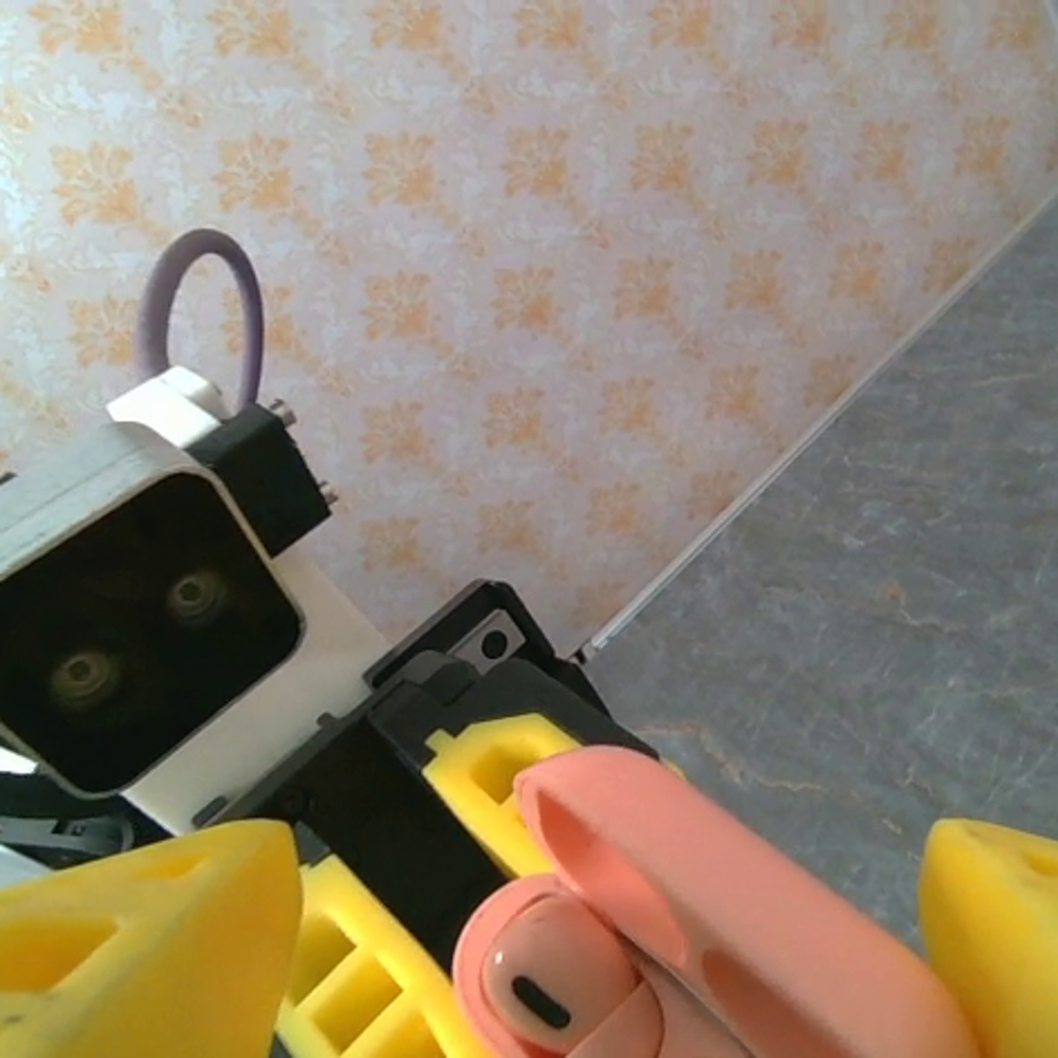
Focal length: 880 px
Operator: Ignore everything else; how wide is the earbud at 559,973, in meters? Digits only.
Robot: 0.015
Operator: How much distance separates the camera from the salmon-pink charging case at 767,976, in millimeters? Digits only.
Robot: 77
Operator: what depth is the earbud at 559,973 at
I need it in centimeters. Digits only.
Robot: 9.7
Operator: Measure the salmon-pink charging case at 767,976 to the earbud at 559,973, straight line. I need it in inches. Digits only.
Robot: 1.1
